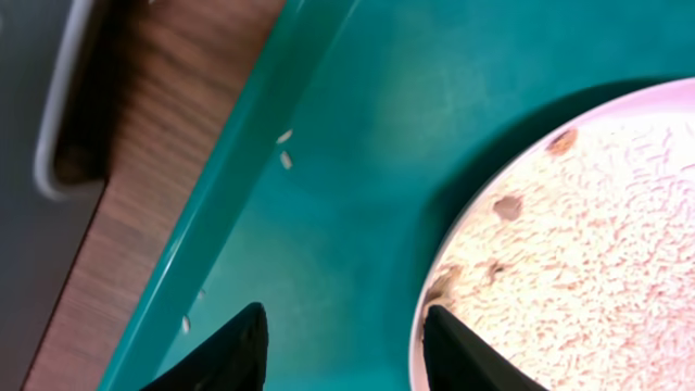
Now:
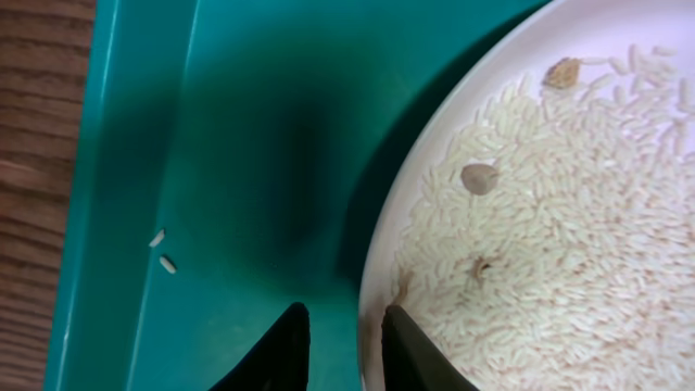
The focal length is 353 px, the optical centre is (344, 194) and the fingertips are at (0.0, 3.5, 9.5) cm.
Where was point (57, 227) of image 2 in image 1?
[203, 103]
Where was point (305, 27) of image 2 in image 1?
out of view
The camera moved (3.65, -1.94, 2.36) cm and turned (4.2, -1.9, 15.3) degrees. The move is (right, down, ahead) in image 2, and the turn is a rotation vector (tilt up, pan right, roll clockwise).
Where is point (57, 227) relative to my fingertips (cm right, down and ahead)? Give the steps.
In image 1: (203, 103)
Lens distortion: small
Corrected for the turn = (203, 103) rotated by (-4.2, 1.9, -15.3) degrees = (203, 168)
Parallax in x = 203 - 57 = 146 px
Pixels from centre = 203 - 344 = -141 px
Depth = (focal length * move right - pixels from centre * move ahead) / parallax = (353 * 3.65 - (-141) * 2.36) / 146 = (1288.45 - (-332.76)) / 146 = 1621.21 / 146 = 11.1 cm
Right of the camera ~ -9.2 cm
Down from the camera ~ 1.1 cm
Offset = (right, down, depth) - fingertips = (-9.2, 1.1, 11.1) - (0.0, 3.5, 9.5) = (-9.2, -2.4, 1.6) cm
Is that point where the fingertips would close? no
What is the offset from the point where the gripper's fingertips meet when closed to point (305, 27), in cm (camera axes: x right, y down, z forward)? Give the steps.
In image 1: out of view, so can't triangulate
Depth ~ 10.1 cm
Right of the camera = (x - centre x) * depth / focal length = (305 - 344) * 10.1 / 353 = -1.1 cm
Down from the camera = (y - centre y) * depth / focal length = (27 - 194) * 10.1 / 353 = -4.8 cm
Offset = (right, down, depth) - fingertips = (-1.1, -4.8, 10.1) - (0.0, 3.5, 9.5) = (-1.1, -8.3, 0.6) cm
Is that point where the fingertips would close? no
